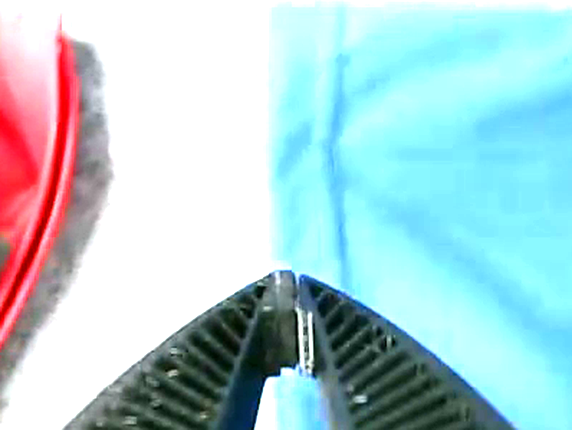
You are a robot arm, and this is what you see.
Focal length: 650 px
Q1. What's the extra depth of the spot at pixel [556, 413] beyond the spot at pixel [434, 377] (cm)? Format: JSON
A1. {"estimate_cm": 7.7}

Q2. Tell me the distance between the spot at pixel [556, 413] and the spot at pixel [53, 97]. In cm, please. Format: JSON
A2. {"estimate_cm": 15.0}

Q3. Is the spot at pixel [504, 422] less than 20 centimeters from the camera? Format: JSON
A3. {"estimate": true}

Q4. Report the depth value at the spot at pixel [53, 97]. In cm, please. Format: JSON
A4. {"estimate_cm": 15.5}

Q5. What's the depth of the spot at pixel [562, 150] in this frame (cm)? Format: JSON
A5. {"estimate_cm": 16.3}

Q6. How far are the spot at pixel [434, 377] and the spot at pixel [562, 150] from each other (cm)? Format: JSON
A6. {"estimate_cm": 9.2}

